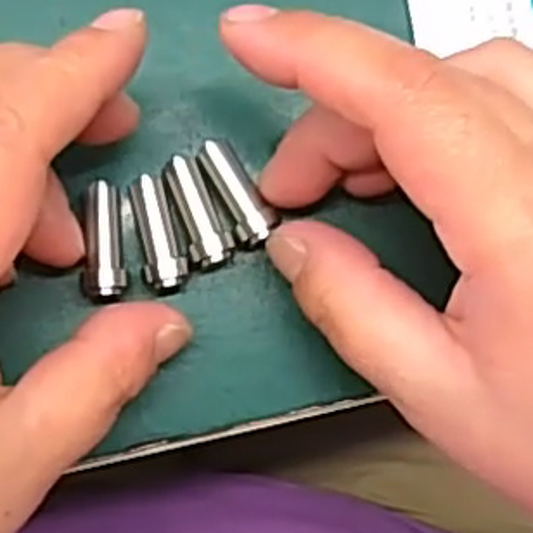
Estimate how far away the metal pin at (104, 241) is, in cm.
24.0
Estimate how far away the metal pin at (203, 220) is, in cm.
24.6
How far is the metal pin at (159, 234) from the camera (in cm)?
24.2
